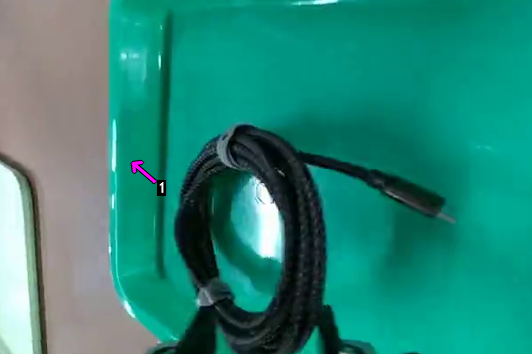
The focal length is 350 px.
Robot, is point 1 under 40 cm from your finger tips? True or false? True
